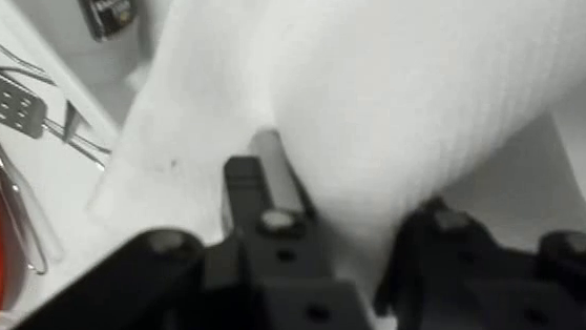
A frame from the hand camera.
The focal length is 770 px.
**Does the gap between the lens and the point at 353,128 exceed 0.2 metres? Reply YES or NO.**
NO

**How far is it from the point at 206,11 over to the point at 272,329?**
0.088 metres

**Find the distance between the point at 205,102 and the camera.**
0.170 metres

**Which object lies further away from the lens, the point at 572,137 or the point at 272,329?**
the point at 572,137

**Do you think the point at 206,11 or the point at 519,35 is closer to the camera?**
the point at 519,35

**camera to the point at 208,224 distance pls**
0.176 metres

**How far apart, point to point, are the point at 519,35 and the point at 205,102?**
0.070 metres

